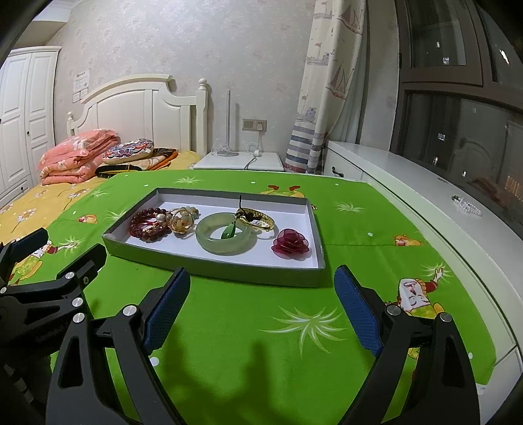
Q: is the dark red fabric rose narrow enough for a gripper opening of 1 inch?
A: nope
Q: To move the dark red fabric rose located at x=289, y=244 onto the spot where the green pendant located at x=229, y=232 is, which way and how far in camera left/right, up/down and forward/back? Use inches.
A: 3.2 inches left, 0.5 inches up, 0.9 inches forward
